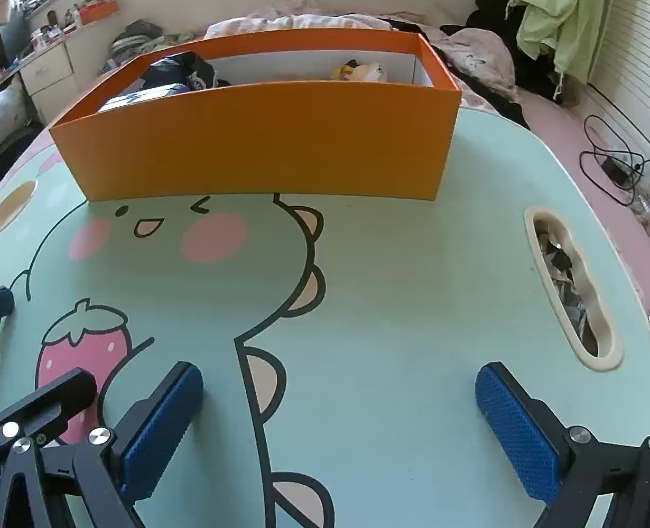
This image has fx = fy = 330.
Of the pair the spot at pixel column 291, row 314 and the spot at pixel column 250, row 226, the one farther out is the spot at pixel column 250, row 226.
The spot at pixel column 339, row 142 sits 14.0 centimeters from the camera.
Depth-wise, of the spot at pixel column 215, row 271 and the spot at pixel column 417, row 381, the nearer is the spot at pixel column 417, row 381.
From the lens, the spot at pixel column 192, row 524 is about 7.5 centimeters away.
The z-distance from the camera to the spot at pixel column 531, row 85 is 70.8 centimeters.
